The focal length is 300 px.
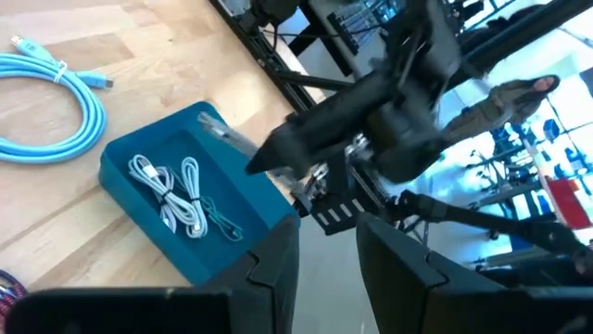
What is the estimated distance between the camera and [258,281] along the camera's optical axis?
60mm

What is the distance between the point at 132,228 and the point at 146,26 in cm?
37.5

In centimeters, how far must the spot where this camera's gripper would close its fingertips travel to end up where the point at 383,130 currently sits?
20.8

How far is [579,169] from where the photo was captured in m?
3.555

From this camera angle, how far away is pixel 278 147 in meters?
0.298

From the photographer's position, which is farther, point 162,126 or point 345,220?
point 345,220

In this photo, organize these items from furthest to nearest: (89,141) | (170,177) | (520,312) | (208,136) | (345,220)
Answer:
(345,220), (208,136), (170,177), (89,141), (520,312)

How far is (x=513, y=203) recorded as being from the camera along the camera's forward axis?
399.7 cm

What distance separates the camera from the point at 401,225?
824 millimetres

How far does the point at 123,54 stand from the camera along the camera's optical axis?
481 millimetres

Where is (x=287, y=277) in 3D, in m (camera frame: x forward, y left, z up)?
(0.074, 0.003, -0.027)

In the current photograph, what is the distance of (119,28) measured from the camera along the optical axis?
496mm

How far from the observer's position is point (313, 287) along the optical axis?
5.594 ft

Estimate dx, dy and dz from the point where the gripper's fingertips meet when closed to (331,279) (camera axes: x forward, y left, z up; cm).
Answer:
(172.6, -18.8, -65.2)

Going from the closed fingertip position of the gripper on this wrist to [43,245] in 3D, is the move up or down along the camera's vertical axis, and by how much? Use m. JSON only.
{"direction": "down", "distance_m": 0.061}

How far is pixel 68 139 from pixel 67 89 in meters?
0.081

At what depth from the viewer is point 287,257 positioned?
73 millimetres

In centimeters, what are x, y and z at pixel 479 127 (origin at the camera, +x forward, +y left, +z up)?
(319.3, -193.8, 45.6)

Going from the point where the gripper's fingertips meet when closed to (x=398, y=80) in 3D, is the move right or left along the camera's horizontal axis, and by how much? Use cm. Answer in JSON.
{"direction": "right", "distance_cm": 8.8}

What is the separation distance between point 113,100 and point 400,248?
1.589 ft

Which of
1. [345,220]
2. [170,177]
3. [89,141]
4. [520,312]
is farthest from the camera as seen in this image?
[345,220]

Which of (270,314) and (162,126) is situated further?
(162,126)

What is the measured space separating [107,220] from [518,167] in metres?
4.952

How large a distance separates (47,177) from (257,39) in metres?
0.546

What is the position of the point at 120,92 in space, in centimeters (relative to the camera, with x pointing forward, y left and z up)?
(45.0, 27.0, 11.8)

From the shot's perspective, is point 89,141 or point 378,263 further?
point 89,141

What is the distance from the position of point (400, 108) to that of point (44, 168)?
15.91 inches
